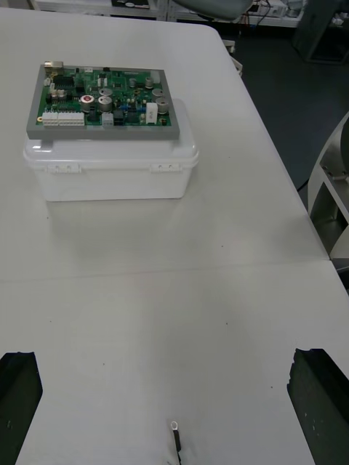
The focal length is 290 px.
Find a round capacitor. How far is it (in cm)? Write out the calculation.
Location: (105, 104)
Edges: (105, 96), (105, 111)
Size in pixels = 111 - 96 = 15 px
Actual size ≈ 2.1 cm
Depth = focal length · actual size / size in pixels = 290 · 2.1 / 15 = 40.6 cm
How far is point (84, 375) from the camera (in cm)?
34.5
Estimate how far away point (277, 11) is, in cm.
262.3
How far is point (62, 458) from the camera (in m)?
0.298
